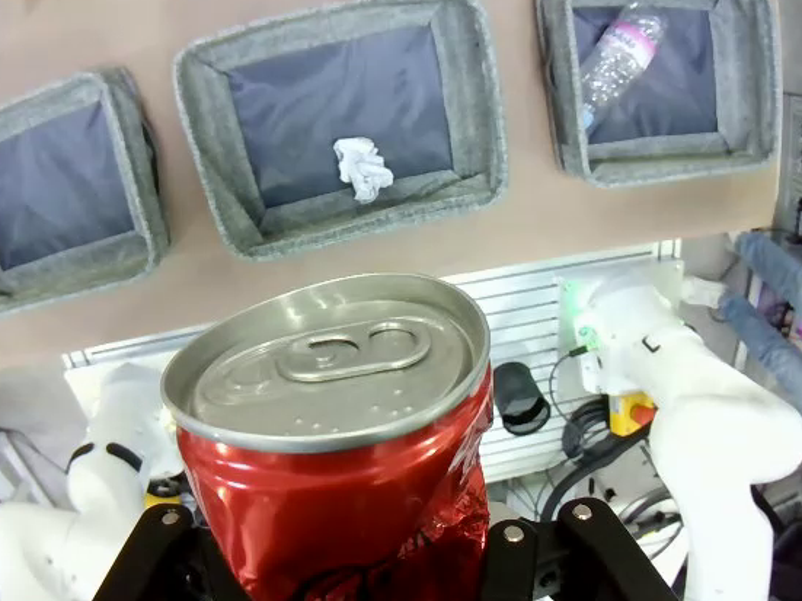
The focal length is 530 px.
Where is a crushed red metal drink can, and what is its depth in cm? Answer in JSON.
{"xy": [358, 443], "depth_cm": 8.9}
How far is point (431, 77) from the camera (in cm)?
49.5
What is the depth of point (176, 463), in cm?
83.8
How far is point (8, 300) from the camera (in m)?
0.560
